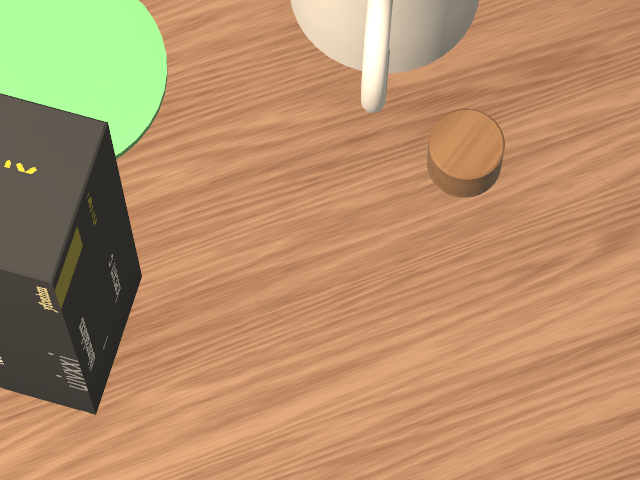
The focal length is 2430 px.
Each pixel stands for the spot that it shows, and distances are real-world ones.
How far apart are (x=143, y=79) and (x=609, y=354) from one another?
0.228 meters

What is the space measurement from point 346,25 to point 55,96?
0.424ft

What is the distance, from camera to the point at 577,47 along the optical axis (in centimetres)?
103.8

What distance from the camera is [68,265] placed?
845 millimetres

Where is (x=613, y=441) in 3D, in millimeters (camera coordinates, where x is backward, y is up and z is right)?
(-980, -81, 118)

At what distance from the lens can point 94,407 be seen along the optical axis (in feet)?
3.199

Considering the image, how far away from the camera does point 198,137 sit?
1025mm

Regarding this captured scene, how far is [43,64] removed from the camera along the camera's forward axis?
3.385ft

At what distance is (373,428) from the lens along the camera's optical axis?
0.982 m

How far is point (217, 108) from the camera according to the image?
40.52 inches

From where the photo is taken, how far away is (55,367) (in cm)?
93.1

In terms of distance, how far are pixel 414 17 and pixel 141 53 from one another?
0.125m

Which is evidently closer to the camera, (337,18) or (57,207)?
(57,207)

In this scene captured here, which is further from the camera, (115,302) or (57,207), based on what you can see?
(115,302)

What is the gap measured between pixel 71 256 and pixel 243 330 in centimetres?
16.3

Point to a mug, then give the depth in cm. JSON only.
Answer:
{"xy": [380, 20], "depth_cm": 95.0}

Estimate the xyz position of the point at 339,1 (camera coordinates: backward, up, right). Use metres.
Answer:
(-0.979, 0.096, 0.008)

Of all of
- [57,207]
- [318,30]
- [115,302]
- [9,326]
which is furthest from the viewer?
[318,30]
